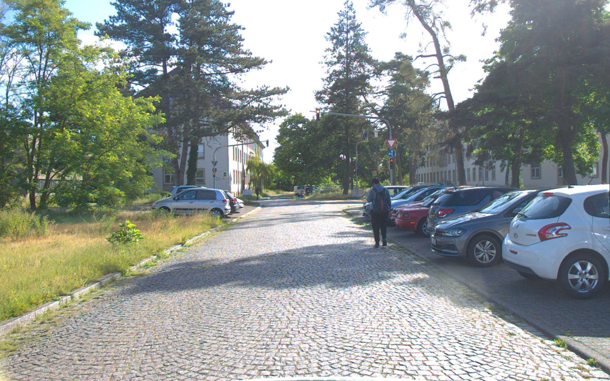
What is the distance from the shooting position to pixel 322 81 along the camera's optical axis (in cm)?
7032

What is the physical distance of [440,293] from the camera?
7422mm

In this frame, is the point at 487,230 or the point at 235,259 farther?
the point at 235,259

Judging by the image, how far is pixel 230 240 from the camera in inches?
607

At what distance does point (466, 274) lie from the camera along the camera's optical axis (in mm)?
8996

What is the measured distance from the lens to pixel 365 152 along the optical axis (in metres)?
64.9

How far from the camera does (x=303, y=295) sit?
23.4 ft

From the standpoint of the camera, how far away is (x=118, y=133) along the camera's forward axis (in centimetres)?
2277

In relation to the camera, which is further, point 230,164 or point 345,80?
point 230,164

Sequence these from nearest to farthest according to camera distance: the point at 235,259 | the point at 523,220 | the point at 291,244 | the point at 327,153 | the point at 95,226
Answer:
the point at 523,220 → the point at 235,259 → the point at 291,244 → the point at 95,226 → the point at 327,153

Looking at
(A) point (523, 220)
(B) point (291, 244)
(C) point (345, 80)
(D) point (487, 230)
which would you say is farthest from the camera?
(C) point (345, 80)

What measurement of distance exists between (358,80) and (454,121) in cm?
4015

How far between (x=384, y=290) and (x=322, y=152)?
201ft

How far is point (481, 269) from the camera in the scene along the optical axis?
9.50 metres

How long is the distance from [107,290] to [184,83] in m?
36.6

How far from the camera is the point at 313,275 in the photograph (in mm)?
8737

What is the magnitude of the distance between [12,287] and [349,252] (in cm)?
694

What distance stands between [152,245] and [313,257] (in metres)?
4.01

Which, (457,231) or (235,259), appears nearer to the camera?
(457,231)

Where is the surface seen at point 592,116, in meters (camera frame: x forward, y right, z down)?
(34.74, 19.15, -4.56)

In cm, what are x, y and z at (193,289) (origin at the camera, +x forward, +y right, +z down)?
(778, -176, 148)

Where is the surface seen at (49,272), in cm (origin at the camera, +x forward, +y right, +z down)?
(819, -416, 130)

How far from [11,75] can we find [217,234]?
14782 millimetres
